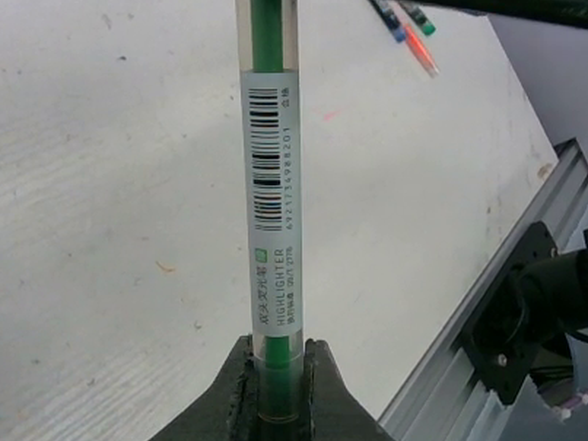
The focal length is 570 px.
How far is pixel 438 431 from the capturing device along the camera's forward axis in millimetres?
365

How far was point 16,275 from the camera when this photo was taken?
233 millimetres

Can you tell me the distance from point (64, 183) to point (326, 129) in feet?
0.60

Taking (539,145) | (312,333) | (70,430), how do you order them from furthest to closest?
(539,145) > (312,333) > (70,430)

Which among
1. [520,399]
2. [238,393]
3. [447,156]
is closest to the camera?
[238,393]

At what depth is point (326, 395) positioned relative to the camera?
10.1 centimetres

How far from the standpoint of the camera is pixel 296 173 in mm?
100

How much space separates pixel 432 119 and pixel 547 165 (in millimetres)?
215

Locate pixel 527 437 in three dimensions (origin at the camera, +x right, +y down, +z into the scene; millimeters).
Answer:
(183, 170, 426)

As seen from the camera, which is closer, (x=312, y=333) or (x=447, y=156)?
(x=312, y=333)

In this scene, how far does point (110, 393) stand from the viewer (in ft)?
0.79

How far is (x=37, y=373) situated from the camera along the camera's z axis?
226mm

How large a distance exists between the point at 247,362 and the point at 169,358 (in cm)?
15.4

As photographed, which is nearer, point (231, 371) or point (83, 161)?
point (231, 371)

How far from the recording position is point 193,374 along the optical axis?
0.880 feet

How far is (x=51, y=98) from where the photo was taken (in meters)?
0.27

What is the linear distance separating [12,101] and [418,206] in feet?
0.93

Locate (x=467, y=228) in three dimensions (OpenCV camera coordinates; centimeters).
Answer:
(14.6, 0.7, 47.1)

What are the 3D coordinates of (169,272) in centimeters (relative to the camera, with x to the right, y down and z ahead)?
(-6.0, 2.5, 27.8)

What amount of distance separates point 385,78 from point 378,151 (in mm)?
73

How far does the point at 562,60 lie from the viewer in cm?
64.6

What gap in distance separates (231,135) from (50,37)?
4.03 inches

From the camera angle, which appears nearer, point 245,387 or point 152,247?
point 245,387
